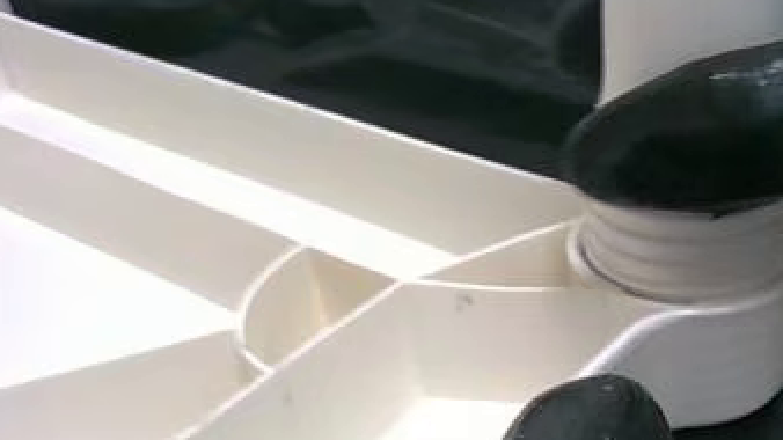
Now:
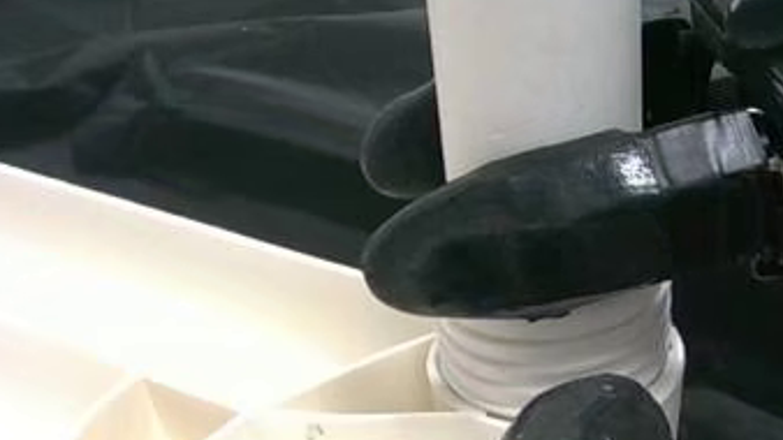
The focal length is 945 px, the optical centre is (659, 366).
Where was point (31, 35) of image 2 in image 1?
out of view
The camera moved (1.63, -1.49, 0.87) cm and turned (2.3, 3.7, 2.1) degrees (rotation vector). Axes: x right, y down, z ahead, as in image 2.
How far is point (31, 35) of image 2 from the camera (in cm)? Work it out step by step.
Same point in image 1: out of view, so can't triangulate
Estimated depth: about 41.9 cm
